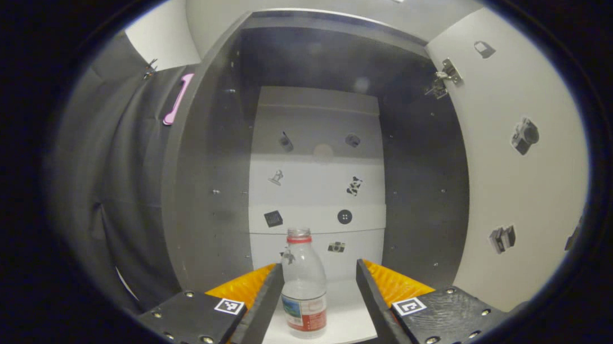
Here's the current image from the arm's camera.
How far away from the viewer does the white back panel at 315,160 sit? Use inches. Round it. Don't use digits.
seventeen inches

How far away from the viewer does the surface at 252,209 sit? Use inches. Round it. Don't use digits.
fifteen inches

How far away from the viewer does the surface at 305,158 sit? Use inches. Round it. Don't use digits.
seventeen inches

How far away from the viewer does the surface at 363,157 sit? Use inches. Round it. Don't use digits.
seventeen inches

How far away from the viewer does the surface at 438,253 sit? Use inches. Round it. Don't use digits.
eight inches

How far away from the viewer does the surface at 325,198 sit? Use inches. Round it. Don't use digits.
sixteen inches

